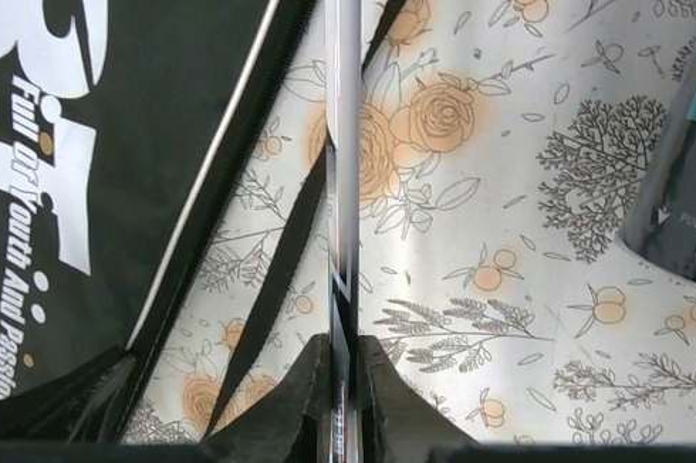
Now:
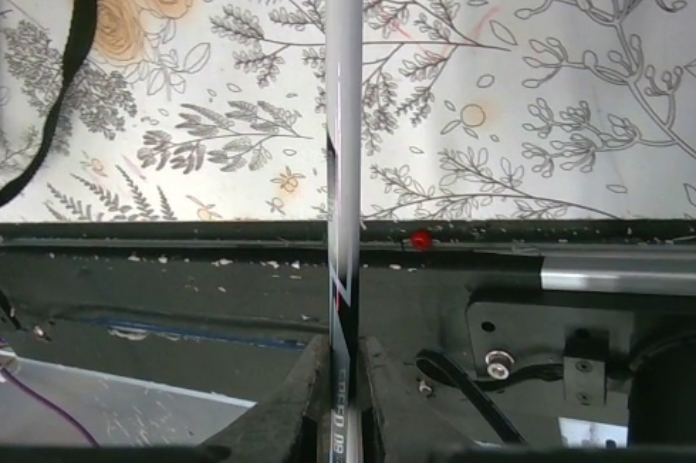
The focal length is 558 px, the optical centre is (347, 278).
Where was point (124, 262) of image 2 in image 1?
out of view
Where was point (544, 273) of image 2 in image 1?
out of view
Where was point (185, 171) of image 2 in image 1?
out of view
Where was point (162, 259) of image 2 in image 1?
out of view
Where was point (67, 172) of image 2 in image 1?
out of view
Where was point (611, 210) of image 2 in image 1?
out of view
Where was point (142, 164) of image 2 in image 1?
out of view
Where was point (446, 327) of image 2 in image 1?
out of view
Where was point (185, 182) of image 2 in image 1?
out of view
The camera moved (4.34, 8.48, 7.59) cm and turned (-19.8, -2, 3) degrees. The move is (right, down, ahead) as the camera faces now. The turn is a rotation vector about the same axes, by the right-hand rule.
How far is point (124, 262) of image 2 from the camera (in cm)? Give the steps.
Same point in image 1: out of view, so can't triangulate
Estimated depth ≈ 36.3 cm
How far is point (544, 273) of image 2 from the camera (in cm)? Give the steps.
Same point in image 1: out of view, so can't triangulate
Estimated depth ≈ 23.5 cm
